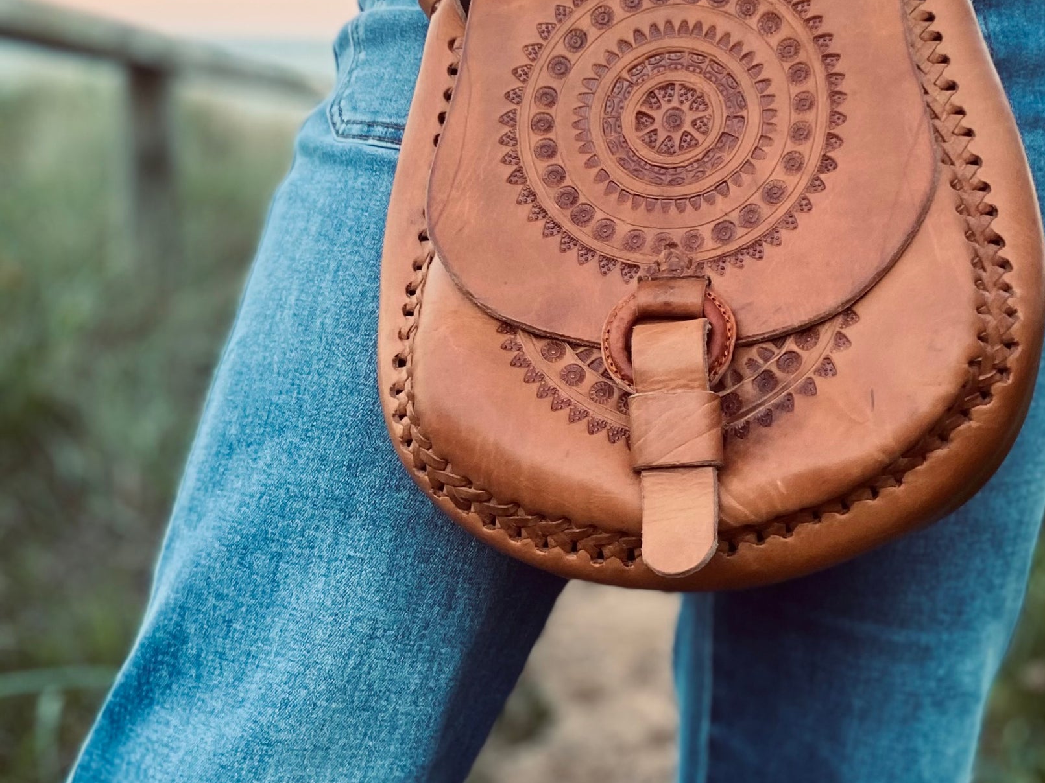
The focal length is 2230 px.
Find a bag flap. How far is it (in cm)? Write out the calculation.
Pixel: (685, 127)
Edges: (433, 183), (912, 76)
Size in the image = sqrt((912 - 433)**2 + (183 - 76)**2) = 491 px
Actual size ~ 18.7 cm
Depth = focal length * actual size / size in the image = 2230 * 18.7 / 491 = 84.9 cm
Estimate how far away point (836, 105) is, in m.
0.842
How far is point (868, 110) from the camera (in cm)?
83.7
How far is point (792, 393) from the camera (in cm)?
81.1
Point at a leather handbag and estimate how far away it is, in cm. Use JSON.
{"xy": [716, 238], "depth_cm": 83.6}
